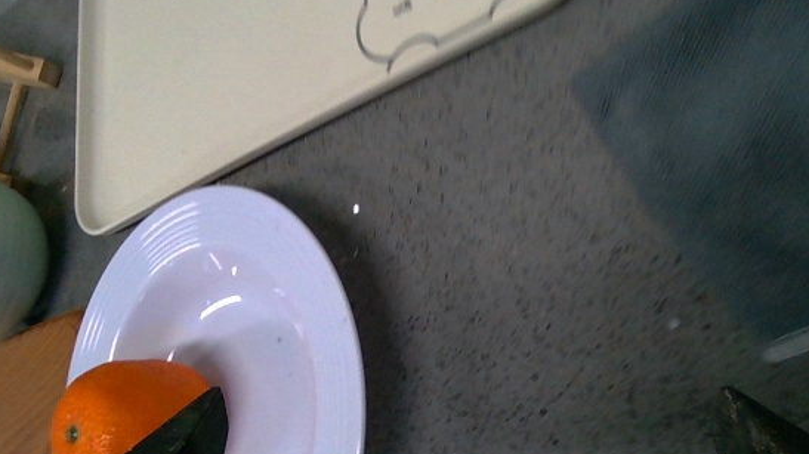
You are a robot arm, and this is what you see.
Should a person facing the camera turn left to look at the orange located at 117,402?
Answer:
no
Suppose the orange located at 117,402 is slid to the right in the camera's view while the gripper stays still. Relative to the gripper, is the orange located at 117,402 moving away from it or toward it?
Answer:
toward it
